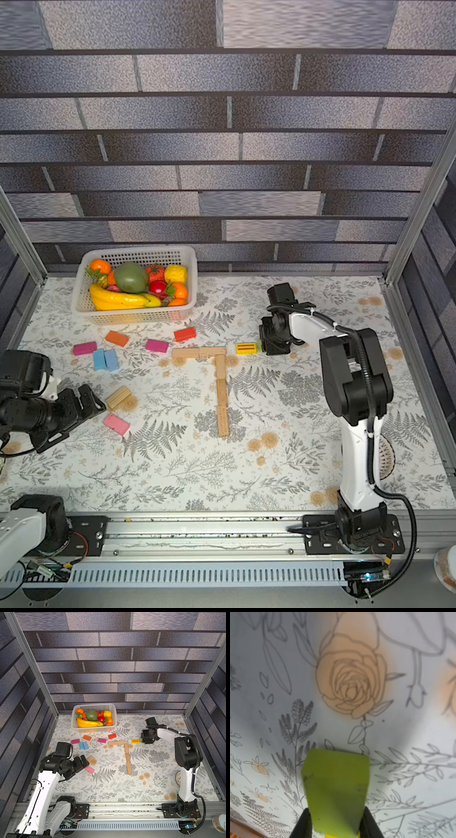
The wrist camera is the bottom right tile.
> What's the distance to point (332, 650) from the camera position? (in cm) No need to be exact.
5 cm
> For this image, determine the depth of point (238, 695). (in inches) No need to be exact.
3 in
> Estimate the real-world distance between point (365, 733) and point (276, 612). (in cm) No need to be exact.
5 cm
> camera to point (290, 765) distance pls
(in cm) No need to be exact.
10 cm
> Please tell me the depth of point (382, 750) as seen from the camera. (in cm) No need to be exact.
7 cm
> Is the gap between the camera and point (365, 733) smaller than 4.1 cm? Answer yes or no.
no
